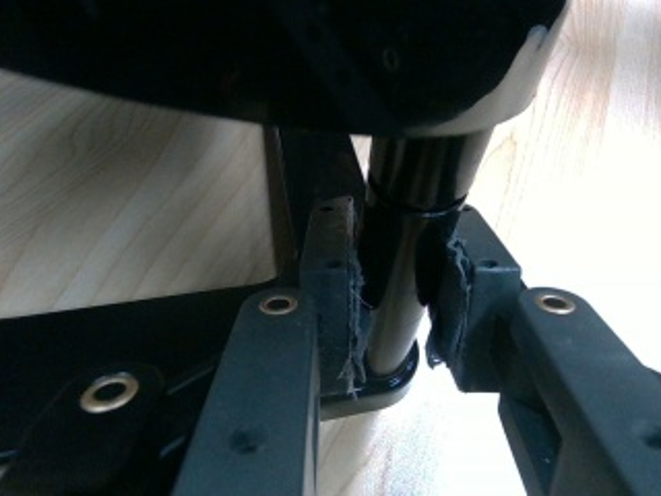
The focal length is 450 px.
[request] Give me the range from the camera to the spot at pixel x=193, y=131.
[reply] That's 0.191 m.
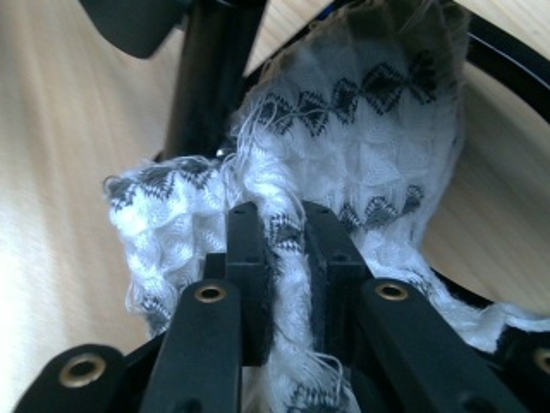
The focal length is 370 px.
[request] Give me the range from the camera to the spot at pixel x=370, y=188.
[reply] That's 0.121 m.
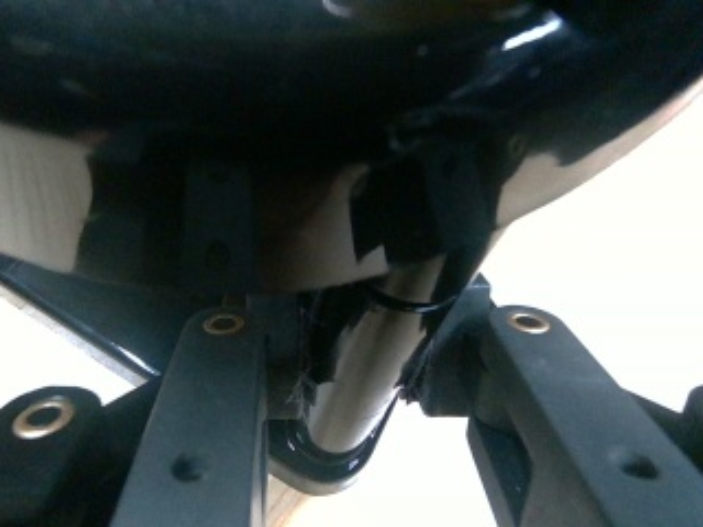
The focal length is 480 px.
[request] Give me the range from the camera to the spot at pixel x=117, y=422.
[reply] That's 0.064 m.
